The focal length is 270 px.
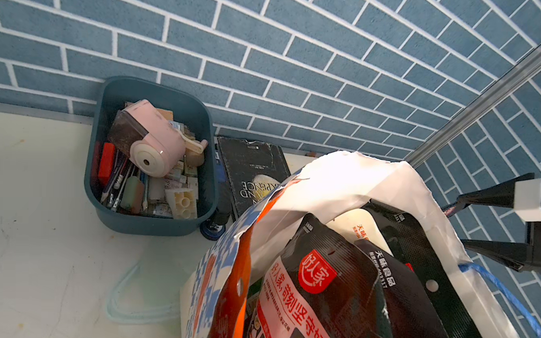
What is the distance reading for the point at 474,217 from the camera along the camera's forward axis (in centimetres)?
70.2

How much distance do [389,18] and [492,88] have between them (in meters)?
0.405

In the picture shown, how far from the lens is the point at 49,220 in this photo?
0.343m

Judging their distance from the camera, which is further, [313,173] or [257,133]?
[257,133]

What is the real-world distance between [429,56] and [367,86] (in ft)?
0.420

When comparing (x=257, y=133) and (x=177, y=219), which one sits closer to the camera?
(x=177, y=219)

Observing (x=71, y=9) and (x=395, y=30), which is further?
(x=395, y=30)

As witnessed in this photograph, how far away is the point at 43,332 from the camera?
274mm

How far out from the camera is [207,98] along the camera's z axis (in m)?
0.517

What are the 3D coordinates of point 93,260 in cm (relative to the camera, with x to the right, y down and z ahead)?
(-22.7, 11.1, 33.6)

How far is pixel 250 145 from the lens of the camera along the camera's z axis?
556 millimetres

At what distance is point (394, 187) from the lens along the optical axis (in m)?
0.238

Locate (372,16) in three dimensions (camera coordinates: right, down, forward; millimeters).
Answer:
(169, -229, 476)

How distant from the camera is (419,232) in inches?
9.41

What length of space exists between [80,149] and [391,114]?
0.648 m

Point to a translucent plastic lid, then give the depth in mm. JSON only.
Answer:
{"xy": [133, 299], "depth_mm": 327}

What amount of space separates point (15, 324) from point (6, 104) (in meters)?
0.323

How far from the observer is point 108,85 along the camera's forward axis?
0.428 metres
